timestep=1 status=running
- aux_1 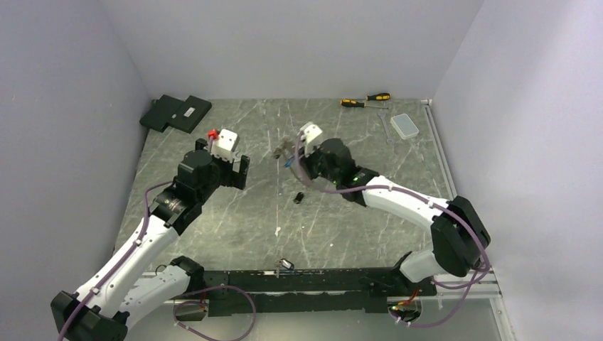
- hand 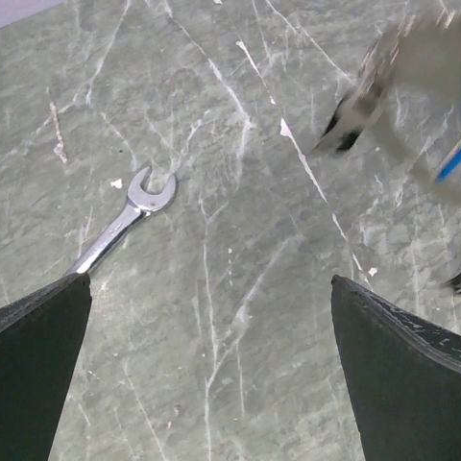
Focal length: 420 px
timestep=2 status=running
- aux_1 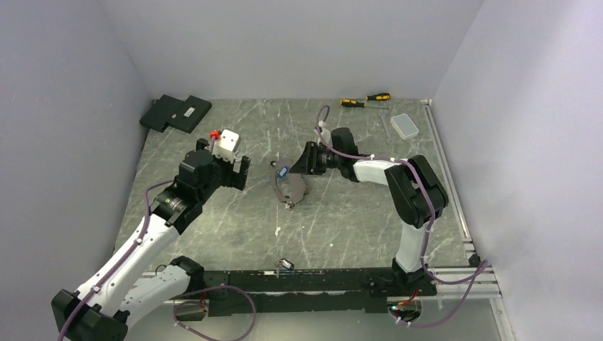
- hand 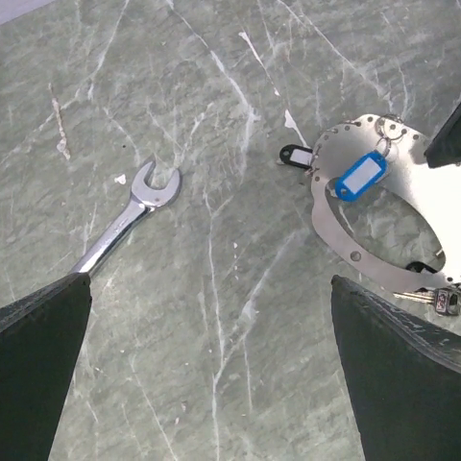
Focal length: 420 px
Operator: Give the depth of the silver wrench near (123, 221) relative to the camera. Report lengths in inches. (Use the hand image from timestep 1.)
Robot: 15.8 in
